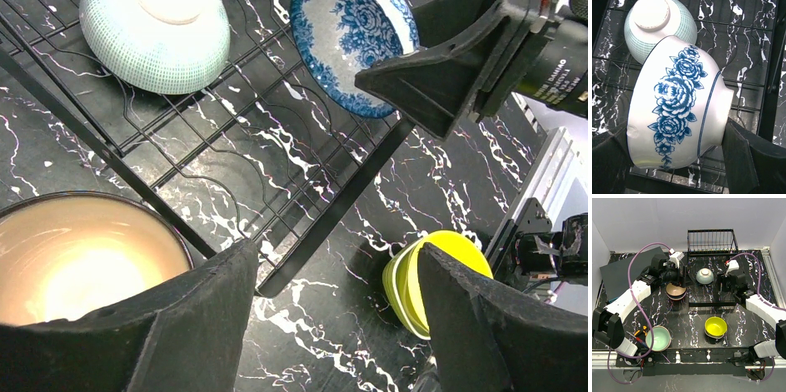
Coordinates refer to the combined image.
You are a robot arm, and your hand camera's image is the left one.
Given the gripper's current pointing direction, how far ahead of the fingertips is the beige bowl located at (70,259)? 3.8 cm
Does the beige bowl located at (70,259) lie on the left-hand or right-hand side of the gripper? left
